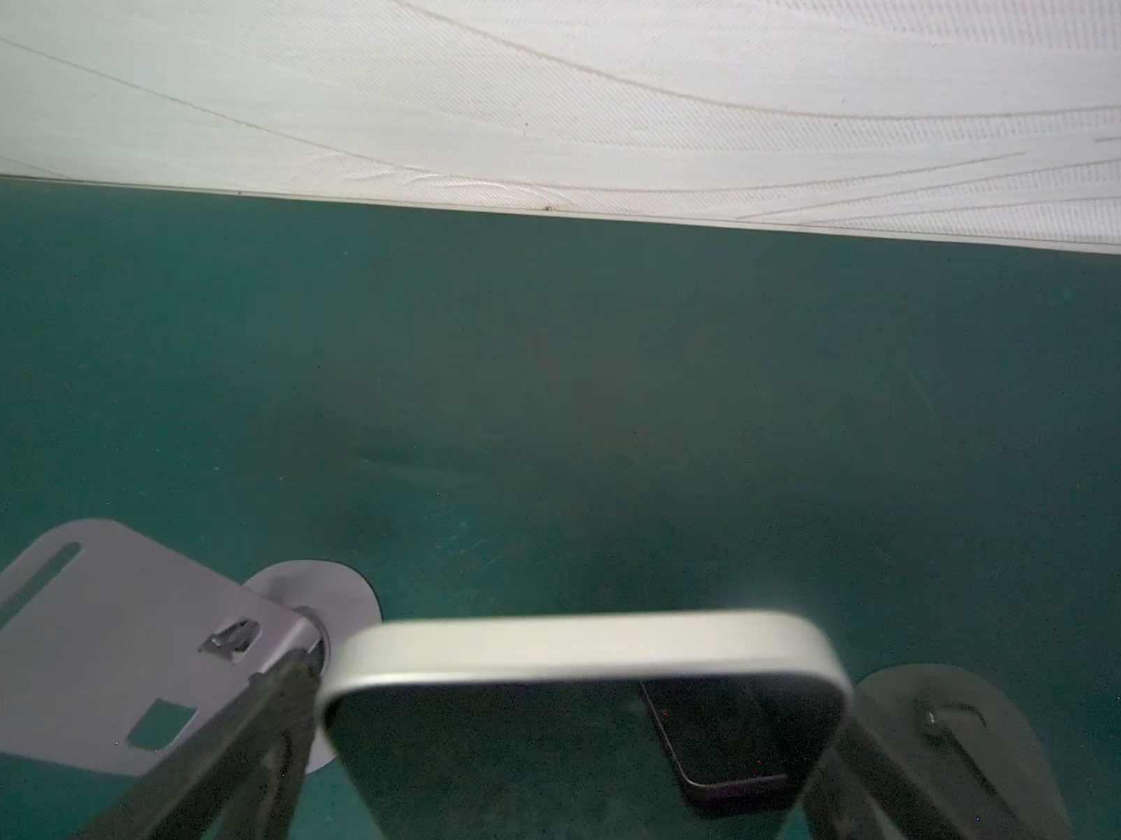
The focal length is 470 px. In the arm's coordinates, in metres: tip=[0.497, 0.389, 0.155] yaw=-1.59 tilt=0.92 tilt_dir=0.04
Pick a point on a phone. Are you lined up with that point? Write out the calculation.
Phone: pixel (581, 651)
Where the gripper would land if lowered vertically: (542, 675)
Gap right in the image ≈ 0.009 m
Gap up in the image ≈ 0.004 m
Image right, in the arm's axes = (cos(yaw), sin(yaw)) = (cos(-1.59), sin(-1.59)) = (-0.019, -1.000)
Image up, in the arm's axes = (-sin(yaw), cos(yaw)) = (1.000, -0.019)
Move = gap right · image right + gap up · image up = 0.009 · (-0.019, -1.000) + 0.004 · (1.000, -0.019) = (0.004, -0.009) m
New position = tip + move = (0.497, 0.389) + (0.004, -0.009) = (0.501, 0.380) m
Distance to move = √(0.004² + (-0.009)²) = 0.010 m
Lined up (within 0.02 m)? 0.010 < 0.02, so yes
